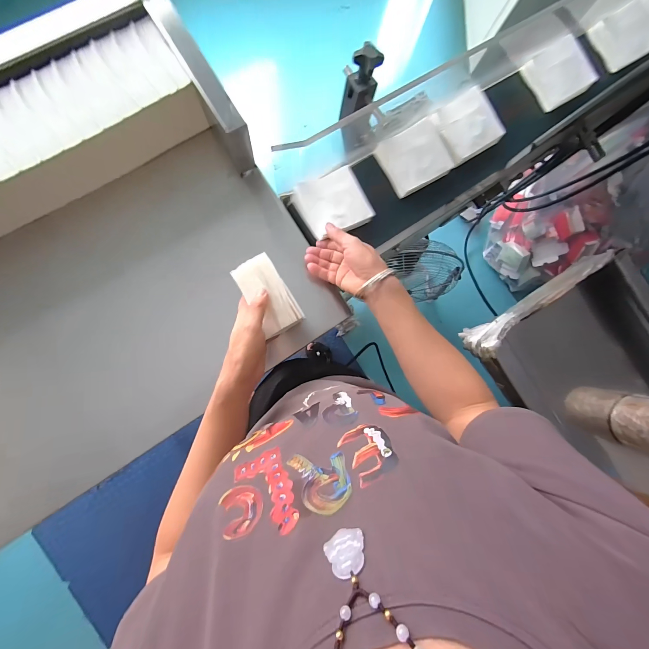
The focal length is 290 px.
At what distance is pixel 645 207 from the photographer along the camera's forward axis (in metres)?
1.065

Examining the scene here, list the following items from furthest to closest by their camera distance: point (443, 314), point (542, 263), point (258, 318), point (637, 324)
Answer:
point (443, 314), point (542, 263), point (637, 324), point (258, 318)

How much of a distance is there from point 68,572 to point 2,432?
1.086m

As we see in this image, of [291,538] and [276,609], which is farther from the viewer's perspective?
[291,538]

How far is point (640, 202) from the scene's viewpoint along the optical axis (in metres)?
1.074

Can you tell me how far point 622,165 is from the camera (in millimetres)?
783

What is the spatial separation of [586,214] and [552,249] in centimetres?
15.4

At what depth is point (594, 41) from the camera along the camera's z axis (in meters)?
0.580

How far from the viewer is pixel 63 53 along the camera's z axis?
0.373 m

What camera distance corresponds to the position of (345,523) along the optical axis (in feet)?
0.636

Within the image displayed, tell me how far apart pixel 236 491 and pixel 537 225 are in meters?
1.401

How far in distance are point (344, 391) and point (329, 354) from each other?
3.413 ft

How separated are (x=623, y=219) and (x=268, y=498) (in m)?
1.589

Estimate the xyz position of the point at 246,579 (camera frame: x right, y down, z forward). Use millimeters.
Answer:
(-49, 162, 185)

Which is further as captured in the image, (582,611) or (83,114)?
(83,114)

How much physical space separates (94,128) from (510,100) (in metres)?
0.737

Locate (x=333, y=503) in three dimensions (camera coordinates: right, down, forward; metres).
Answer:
(0.007, 0.127, 0.207)

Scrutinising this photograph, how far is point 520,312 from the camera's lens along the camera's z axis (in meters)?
0.491

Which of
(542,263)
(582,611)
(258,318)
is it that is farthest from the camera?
(542,263)

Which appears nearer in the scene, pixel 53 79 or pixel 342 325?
pixel 53 79

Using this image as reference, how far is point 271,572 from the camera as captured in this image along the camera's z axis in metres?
0.183

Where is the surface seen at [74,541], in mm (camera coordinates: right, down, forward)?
(-1080, 935, 1255)

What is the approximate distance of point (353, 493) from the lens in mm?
209
